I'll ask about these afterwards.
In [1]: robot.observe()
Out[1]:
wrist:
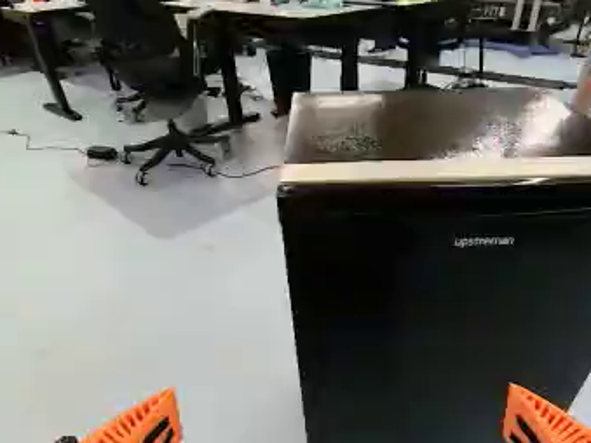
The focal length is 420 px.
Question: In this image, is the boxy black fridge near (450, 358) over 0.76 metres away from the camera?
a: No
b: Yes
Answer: a: No

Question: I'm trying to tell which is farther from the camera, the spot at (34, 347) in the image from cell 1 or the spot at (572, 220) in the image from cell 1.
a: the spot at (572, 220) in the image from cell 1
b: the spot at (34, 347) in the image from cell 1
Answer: b: the spot at (34, 347) in the image from cell 1

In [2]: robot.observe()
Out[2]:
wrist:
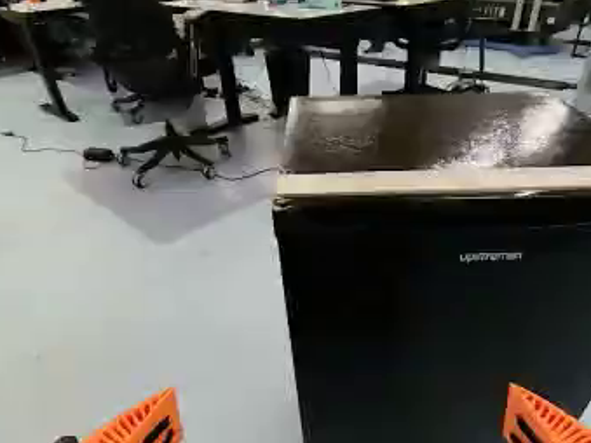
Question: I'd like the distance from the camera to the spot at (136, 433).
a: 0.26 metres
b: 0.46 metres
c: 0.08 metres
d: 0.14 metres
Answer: d: 0.14 metres

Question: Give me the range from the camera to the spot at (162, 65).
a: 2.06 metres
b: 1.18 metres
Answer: a: 2.06 metres

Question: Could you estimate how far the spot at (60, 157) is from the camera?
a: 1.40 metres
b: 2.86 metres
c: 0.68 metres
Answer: b: 2.86 metres

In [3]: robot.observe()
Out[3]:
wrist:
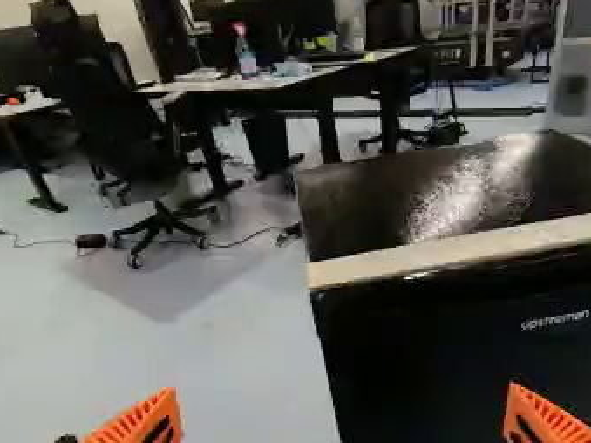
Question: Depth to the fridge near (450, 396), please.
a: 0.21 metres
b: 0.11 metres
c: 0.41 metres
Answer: c: 0.41 metres

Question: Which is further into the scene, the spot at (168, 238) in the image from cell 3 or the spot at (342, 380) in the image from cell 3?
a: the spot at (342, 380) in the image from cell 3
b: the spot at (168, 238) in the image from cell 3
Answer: b: the spot at (168, 238) in the image from cell 3

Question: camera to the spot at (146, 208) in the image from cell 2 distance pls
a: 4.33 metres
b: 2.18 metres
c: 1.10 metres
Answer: b: 2.18 metres

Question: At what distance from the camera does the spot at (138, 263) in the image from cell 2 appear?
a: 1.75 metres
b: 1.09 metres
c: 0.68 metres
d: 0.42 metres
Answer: a: 1.75 metres

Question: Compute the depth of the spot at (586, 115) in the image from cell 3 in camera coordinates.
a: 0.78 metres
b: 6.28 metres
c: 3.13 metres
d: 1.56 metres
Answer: c: 3.13 metres

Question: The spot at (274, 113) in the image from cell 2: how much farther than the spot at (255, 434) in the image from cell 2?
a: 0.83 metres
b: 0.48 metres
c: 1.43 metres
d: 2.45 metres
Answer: d: 2.45 metres

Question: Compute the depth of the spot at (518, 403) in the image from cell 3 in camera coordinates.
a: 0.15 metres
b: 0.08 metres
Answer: a: 0.15 metres

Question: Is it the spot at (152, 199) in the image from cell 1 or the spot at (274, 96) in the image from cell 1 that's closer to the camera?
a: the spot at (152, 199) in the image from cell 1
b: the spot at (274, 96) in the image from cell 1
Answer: a: the spot at (152, 199) in the image from cell 1

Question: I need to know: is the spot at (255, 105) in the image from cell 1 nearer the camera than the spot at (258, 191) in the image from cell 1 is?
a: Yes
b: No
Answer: b: No

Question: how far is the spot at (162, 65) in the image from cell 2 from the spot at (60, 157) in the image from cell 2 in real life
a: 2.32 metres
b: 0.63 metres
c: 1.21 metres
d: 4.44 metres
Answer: c: 1.21 metres

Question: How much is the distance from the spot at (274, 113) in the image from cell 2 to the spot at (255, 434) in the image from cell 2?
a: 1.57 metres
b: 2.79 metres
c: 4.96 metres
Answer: b: 2.79 metres

